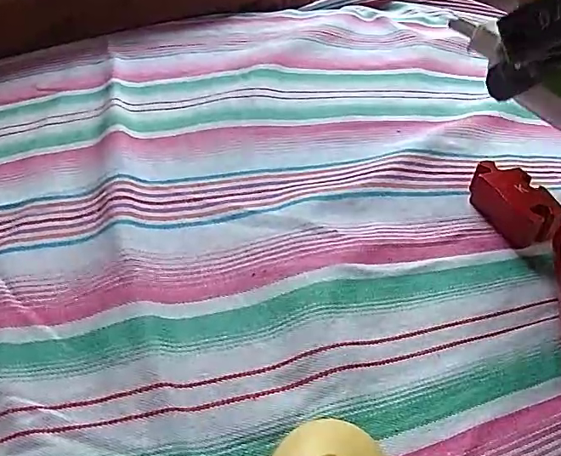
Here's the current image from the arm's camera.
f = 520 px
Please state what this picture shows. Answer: The picture shows a striped fabric surface with a notched red block near its right side and a few partly visible objects at the edges.
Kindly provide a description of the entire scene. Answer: A white fabric with pink, green, blue and red stripes is spread across the view, with visible folds. A notched red block rests on the right, and part of a black object with a pale tip appears at the upper right. A rounded yellow object is partly visible at the bottom, and a dark brown area lies along the upper left.
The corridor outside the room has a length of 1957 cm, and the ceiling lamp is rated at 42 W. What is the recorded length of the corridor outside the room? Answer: The recorded length of the corridor is 1957 cm.
the striped bed at 82,262 or the surface at 242,46 nearer to camera
Format: JSON Answer: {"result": "striped bed at 82,262"}
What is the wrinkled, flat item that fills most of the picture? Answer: A striped cloth.
How far away does the red block at 516,207 sit from the point where this was shot (inches)? Format: JSON Answer: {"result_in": 8.2}
